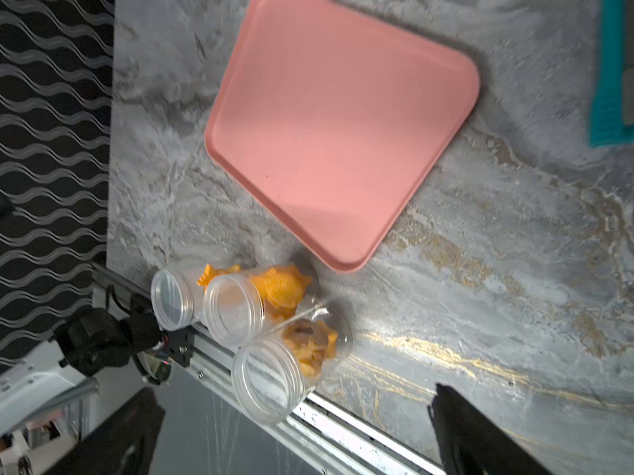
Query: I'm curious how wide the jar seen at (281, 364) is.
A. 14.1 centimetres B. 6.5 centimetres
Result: B.
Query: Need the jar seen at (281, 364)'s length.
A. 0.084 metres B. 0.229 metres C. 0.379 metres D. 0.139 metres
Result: D.
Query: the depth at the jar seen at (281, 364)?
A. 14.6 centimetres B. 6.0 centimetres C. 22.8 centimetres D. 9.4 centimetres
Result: C.
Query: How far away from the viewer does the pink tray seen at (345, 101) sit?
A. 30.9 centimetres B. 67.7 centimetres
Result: A.
